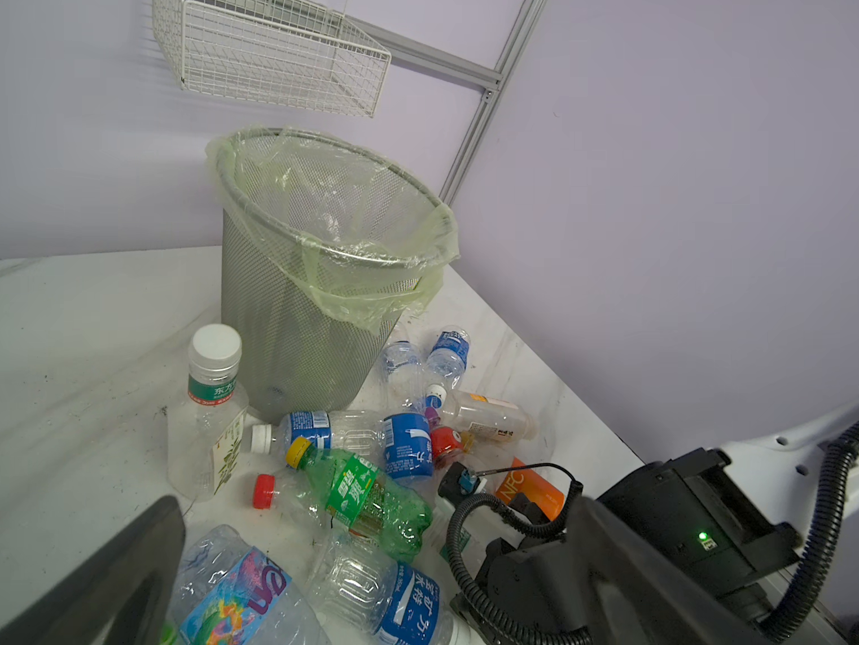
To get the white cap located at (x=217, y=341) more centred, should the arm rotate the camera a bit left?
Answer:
yes
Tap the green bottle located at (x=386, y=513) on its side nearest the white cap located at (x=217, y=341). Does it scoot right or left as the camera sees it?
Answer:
right
